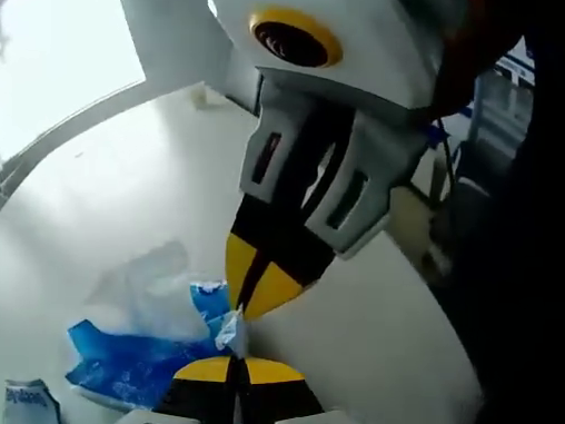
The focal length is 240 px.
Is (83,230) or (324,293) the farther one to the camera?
(83,230)

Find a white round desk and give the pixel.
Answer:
(72, 209)

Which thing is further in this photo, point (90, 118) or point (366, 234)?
point (90, 118)

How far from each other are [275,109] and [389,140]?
57 mm

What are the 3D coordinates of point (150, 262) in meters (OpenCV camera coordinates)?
(-0.138, 0.050, 0.217)

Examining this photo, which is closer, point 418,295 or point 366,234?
point 366,234

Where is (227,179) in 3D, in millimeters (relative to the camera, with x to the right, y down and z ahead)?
(-73, -44, 311)

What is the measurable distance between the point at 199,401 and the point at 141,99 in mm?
2014

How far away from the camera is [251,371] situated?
84mm

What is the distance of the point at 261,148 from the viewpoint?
0.389 feet

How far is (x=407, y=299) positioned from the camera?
0.567 feet

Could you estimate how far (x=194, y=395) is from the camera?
5.9cm

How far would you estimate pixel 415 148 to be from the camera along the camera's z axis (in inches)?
3.16

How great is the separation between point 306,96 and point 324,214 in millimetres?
56

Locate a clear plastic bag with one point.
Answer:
(144, 293)

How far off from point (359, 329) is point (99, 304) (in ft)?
0.829

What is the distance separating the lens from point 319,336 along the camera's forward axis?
0.516 ft

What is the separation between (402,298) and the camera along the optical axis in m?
0.174

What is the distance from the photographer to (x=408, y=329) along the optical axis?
0.502 ft
